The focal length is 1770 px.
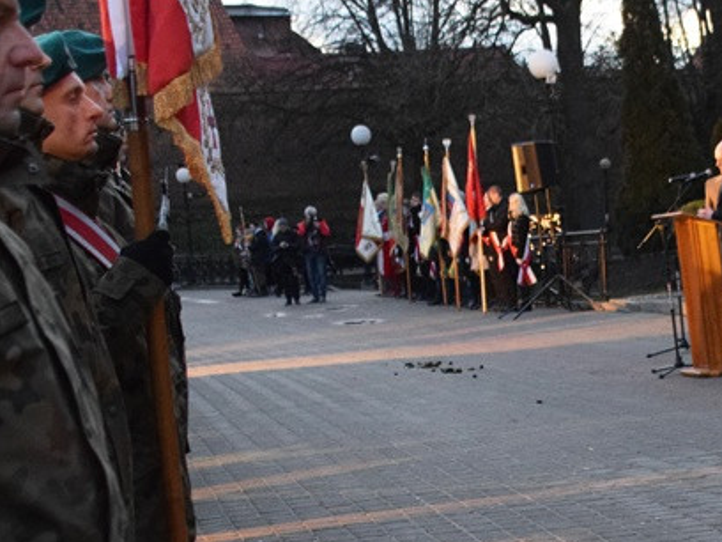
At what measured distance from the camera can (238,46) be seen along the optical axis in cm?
7030

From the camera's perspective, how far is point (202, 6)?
15.5 feet

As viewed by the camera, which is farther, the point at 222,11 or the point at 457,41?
the point at 222,11

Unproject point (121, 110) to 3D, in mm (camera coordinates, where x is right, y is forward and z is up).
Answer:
(-632, 4855, 423)

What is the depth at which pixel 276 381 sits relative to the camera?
2008cm

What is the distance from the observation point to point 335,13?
54.1 m

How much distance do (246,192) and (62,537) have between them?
2719 inches

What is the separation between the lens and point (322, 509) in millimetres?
10375

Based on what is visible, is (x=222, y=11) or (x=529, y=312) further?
(x=222, y=11)

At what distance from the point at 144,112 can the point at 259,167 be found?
222 ft

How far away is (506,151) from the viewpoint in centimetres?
5628

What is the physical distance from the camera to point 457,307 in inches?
1300

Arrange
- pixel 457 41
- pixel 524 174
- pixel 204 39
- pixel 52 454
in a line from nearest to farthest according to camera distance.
pixel 52 454 → pixel 204 39 → pixel 524 174 → pixel 457 41

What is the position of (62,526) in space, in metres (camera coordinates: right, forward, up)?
(-0.42, 2.55, -0.36)

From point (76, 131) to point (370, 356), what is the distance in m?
17.8

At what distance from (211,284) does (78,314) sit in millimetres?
56416

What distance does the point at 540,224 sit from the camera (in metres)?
30.7

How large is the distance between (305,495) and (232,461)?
215cm

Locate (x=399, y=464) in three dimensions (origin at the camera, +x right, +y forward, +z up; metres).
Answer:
(0.25, 11.93, -1.31)

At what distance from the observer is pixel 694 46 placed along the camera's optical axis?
209 ft

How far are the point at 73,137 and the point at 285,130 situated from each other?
5233cm

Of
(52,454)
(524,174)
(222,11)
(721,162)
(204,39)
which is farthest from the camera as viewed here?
(222,11)

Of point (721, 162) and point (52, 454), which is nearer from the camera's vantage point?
point (52, 454)
